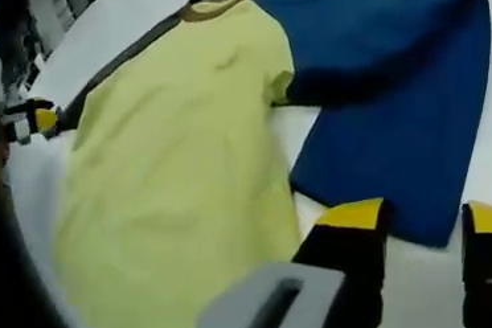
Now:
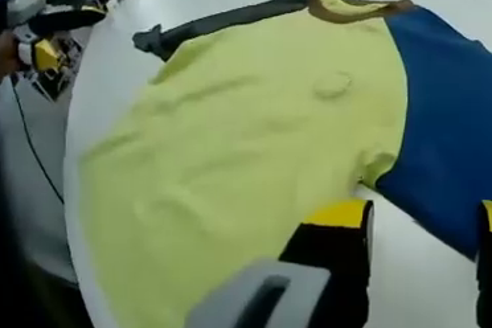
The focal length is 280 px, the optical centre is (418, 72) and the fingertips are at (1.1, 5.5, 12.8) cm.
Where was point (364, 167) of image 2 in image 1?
[270, 87]
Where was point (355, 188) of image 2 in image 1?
[271, 113]
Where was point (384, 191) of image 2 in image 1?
[293, 99]
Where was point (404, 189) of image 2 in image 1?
[308, 89]
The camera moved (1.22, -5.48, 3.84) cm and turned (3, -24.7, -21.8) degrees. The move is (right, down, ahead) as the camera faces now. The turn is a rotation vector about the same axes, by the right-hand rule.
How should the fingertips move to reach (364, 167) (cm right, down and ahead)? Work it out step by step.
Same point in image 1: (270, 87)
Lens distortion: too large to triangulate
Depth by eye ≈ 15.2 cm
Right of the camera ≈ -3.1 cm
Down from the camera ≈ 5.5 cm
Offset = (right, down, depth) - fingertips = (-3.1, 5.5, 15.2) - (1.1, 5.5, 12.8) = (-4.2, 0.0, 2.4) cm
Between the fingers? no
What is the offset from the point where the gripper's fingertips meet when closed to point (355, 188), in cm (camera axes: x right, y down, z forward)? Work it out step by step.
Same point in image 1: (271, 113)
Lens distortion: too large to triangulate
Depth by eye ≈ 14.6 cm
Right of the camera ≈ -3.6 cm
Down from the camera ≈ 6.6 cm
Offset = (right, down, depth) - fingertips = (-3.6, 6.6, 14.6) - (1.1, 5.5, 12.8) = (-4.7, 1.1, 1.8) cm
Between the fingers? no
